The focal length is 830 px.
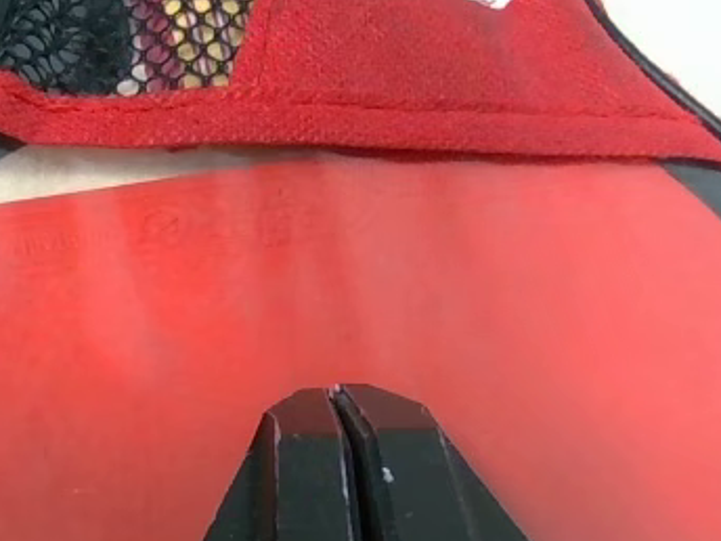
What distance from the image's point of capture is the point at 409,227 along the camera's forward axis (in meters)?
0.121

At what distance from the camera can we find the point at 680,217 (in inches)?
5.29

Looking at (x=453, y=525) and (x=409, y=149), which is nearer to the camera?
(x=453, y=525)

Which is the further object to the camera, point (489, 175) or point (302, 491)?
point (489, 175)

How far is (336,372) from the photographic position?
10.7 centimetres

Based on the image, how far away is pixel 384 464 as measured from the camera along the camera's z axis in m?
0.073

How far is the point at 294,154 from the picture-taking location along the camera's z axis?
0.121 metres

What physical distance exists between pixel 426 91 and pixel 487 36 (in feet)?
0.058

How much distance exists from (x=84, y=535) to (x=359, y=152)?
67mm

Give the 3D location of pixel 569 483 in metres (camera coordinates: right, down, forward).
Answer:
(0.026, 0.027, 0.105)

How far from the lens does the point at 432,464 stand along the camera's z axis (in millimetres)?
75

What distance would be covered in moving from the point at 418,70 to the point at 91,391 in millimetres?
70

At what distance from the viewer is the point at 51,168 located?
4.34 inches

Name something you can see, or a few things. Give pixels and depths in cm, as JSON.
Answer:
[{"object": "table tennis paddle", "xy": [267, 376], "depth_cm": 10.4}]

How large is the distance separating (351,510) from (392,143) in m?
0.067

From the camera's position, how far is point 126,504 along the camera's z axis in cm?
9.1

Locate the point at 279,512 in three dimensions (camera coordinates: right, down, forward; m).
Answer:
(-0.007, 0.020, 0.068)

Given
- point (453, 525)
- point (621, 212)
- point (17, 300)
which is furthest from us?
point (621, 212)
